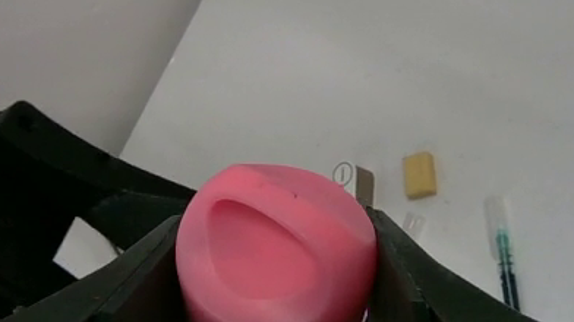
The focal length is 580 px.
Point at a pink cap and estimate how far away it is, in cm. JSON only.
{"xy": [276, 242], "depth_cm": 11.7}
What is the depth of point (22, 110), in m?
0.220
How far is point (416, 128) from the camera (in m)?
0.470
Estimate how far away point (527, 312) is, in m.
0.367
